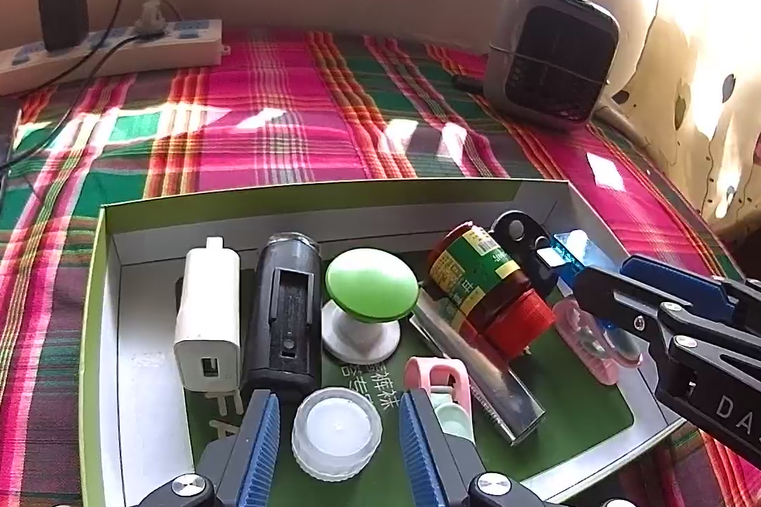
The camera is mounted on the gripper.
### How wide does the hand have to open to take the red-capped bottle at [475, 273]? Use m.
about 0.032m

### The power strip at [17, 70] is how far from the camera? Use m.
about 0.274m

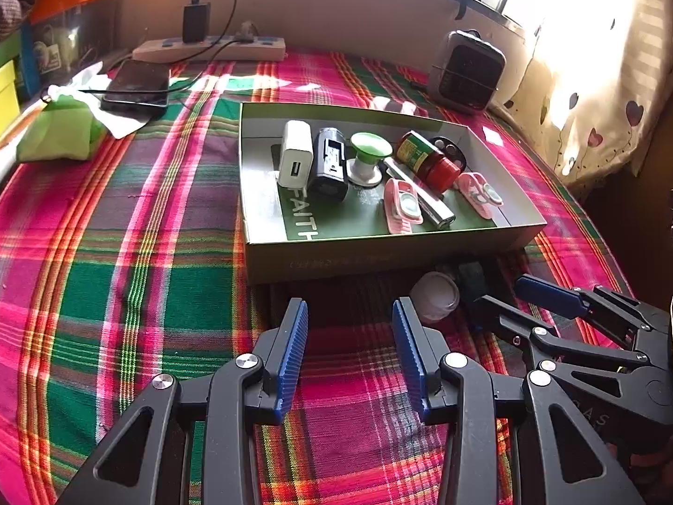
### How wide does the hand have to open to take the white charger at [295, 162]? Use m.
about 0.022m

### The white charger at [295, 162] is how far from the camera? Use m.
about 0.186m

